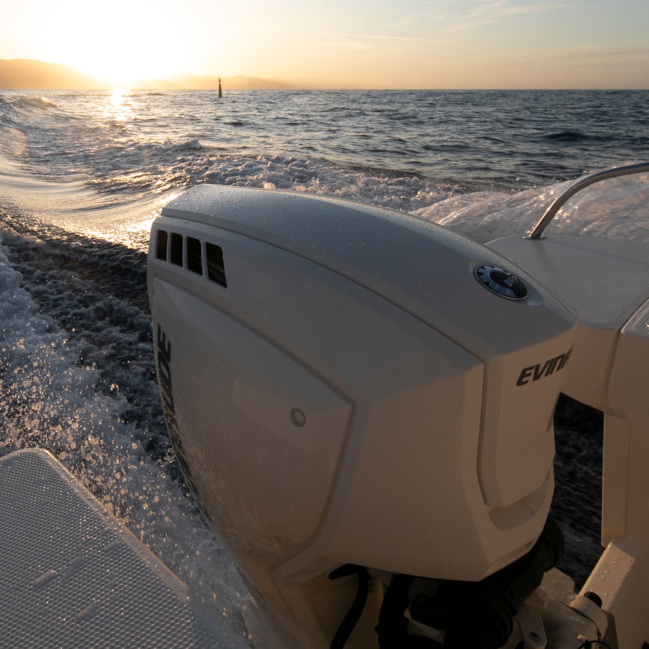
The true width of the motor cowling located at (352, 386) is 54.9 centimetres.
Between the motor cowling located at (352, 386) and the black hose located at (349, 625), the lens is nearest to the motor cowling.
